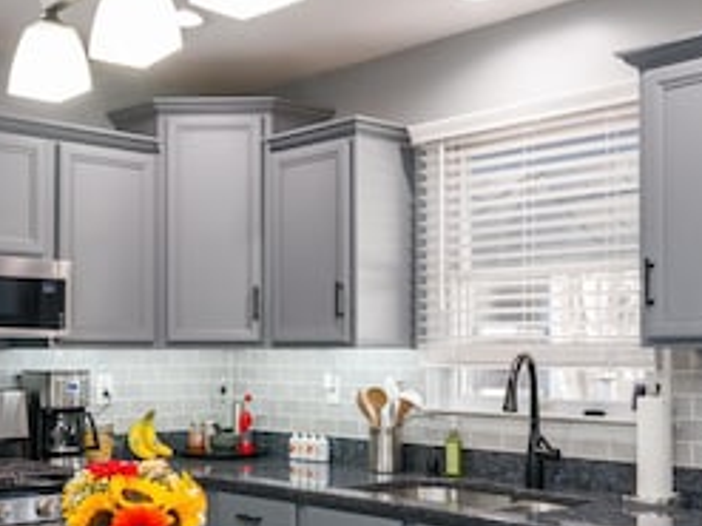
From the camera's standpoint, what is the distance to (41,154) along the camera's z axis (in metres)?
3.95

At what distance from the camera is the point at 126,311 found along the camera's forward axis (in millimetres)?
4180

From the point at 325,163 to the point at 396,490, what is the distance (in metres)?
1.26

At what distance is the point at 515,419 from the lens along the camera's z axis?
12.5 ft

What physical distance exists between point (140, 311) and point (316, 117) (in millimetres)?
1079

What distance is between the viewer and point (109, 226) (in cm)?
415

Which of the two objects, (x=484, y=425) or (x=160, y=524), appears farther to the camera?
(x=484, y=425)

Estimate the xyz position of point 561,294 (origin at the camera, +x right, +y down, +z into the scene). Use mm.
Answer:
(723, 115, 3734)

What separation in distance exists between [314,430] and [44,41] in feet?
8.95

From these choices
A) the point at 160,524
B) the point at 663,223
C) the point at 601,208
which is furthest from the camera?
the point at 601,208

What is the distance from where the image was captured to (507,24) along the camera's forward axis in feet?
12.8

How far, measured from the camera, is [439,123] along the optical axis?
406 centimetres

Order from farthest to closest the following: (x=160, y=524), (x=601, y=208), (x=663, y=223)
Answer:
(x=601, y=208) → (x=663, y=223) → (x=160, y=524)

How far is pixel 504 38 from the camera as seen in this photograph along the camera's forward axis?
3911 mm

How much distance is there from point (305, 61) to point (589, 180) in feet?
4.55

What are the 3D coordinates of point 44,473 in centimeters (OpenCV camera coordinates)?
(-109, 75, 368)

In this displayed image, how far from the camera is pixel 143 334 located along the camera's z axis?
13.9 feet

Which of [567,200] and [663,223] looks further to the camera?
[567,200]

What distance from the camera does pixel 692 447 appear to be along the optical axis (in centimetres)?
325

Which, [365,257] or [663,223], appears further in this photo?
[365,257]

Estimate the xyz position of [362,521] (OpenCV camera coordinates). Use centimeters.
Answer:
(3, 82, 333)

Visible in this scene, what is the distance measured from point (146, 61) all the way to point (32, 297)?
82.1 inches

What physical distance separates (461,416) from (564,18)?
4.73ft
